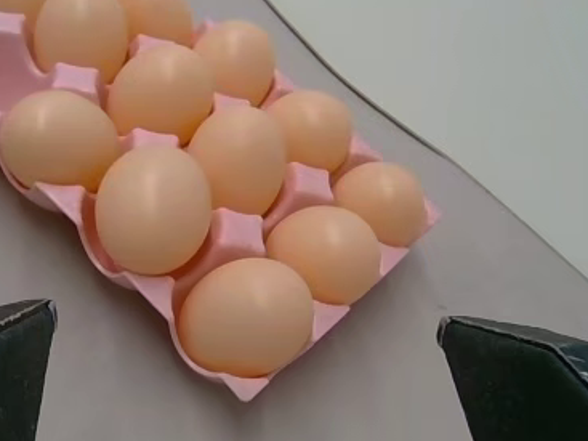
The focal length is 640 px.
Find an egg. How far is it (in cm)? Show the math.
Position in the image: (245, 315)
Endpoints: (178, 317), (313, 317)
Apparent size = 313 - 178 = 135 px
True size ~ 4.4 cm
Depth = focal length * true size / apparent size = 640 * 4.4 / 135 = 20.9 cm
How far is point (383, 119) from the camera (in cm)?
35.1
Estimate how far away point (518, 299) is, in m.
0.292
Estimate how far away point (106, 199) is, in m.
0.209
